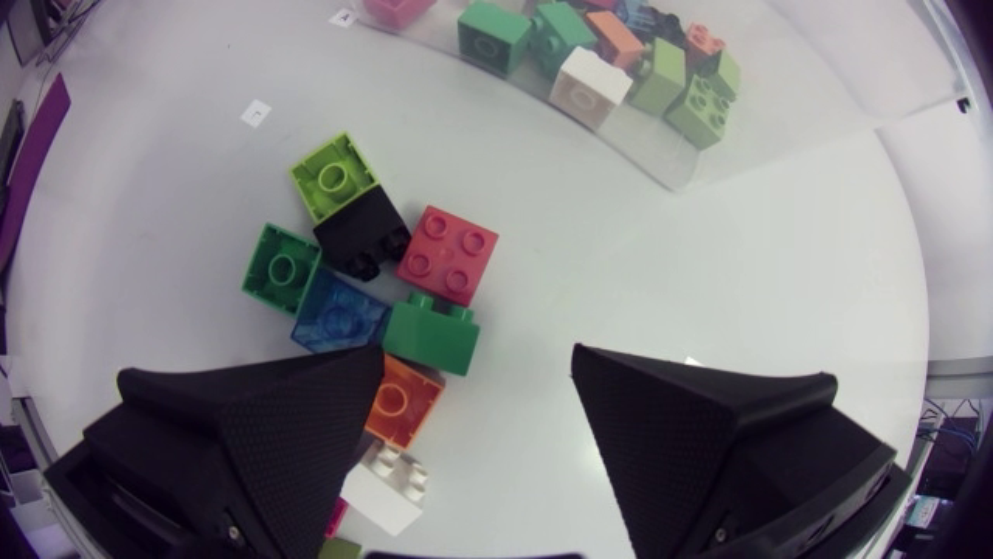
Q: Not the pixel distance, the real one: how far is the black brick @ (360, 233) from the dark green brick @ (432, 336)? Measure in inches. Round it. Reply in plain English.
A: As the crow flies, the black brick @ (360, 233) to the dark green brick @ (432, 336) is 2 in.
Q: Would a 1.3 in slot accommodate the dark green brick @ (432, 336) widthwise?
A: Yep
Q: So how far away from us is the red brick @ (450, 253) in this picture? Measure in inches. Round it. Reply in plain English.
A: Measured from the camera, the red brick @ (450, 253) is 5 in away.
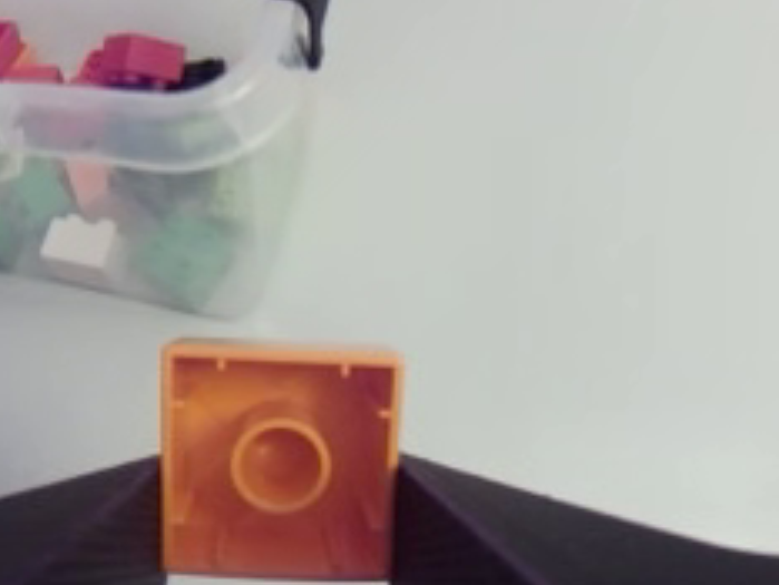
Q: Would a 2 in slot accommodate the orange brick widthwise?
A: Yep
Q: So how far away from us is the orange brick in this picture? Measure in inches. Round it. Reply in plain English.
A: Measured from the camera, the orange brick is 4 in away.
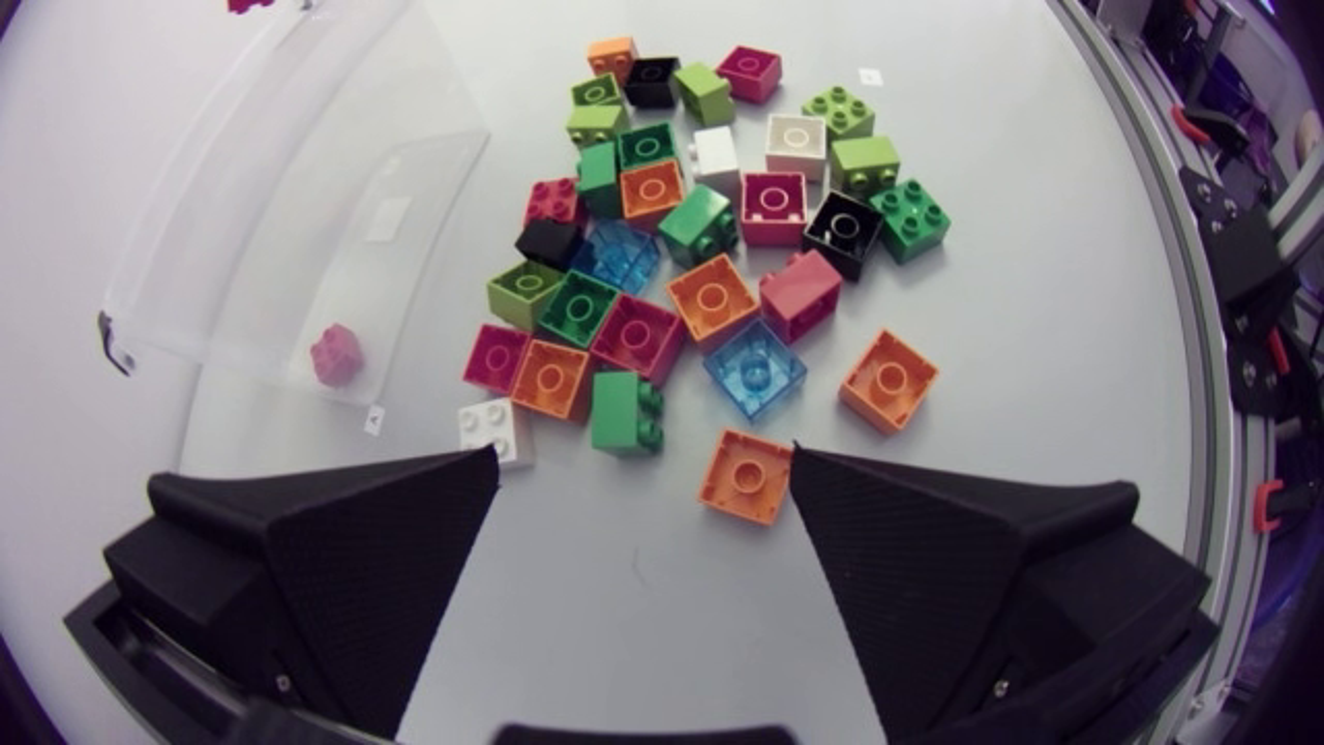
Q: Would a 3 in slot accommodate the bricks widthwise?
A: Yep
Q: So how far away from us is the orange brick in this picture? Measure in inches. Round it. Reply in plain English.
A: Measured from the camera, the orange brick is 7 in away.
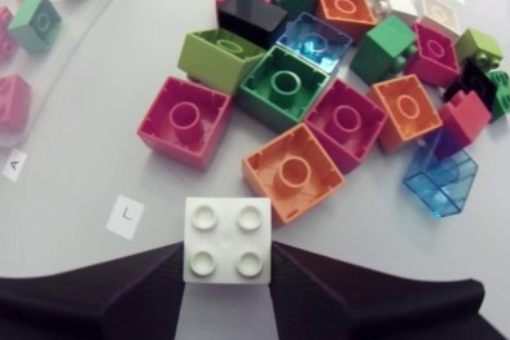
Q: Would a 3 in slot accommodate the white brick widthwise?
A: Yep
Q: So how far away from us is the white brick in this picture? Measure in inches. Round it. Reply in plain English.
A: Measured from the camera, the white brick is 4 in away.
